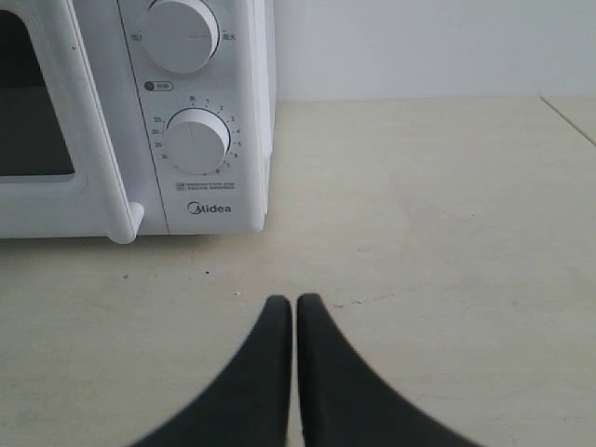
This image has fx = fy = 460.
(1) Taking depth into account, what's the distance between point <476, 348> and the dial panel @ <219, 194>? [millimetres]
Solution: 219 millimetres.
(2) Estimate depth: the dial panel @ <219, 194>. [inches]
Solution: 14.4 inches.
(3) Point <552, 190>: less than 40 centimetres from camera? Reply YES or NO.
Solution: NO.
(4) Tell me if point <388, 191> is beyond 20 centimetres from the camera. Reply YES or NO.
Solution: YES.
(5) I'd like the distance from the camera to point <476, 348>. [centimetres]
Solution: 31.7 centimetres.
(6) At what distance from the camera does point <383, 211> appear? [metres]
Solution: 0.450 metres.
